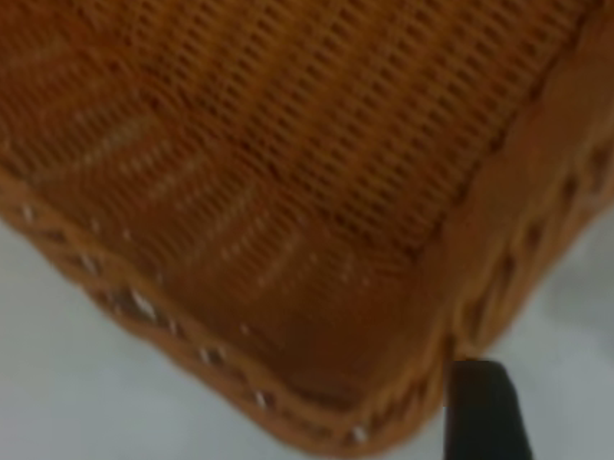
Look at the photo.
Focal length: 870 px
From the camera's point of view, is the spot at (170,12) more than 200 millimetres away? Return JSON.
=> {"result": true}
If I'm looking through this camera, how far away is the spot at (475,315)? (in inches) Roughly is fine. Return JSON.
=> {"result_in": 8}
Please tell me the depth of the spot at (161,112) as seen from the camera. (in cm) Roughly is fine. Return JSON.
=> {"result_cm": 33}
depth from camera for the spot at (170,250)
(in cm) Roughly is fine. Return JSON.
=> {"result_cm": 27}
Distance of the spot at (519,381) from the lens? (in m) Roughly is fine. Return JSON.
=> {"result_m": 0.30}
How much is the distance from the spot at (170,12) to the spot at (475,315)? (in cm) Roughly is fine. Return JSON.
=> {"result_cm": 18}
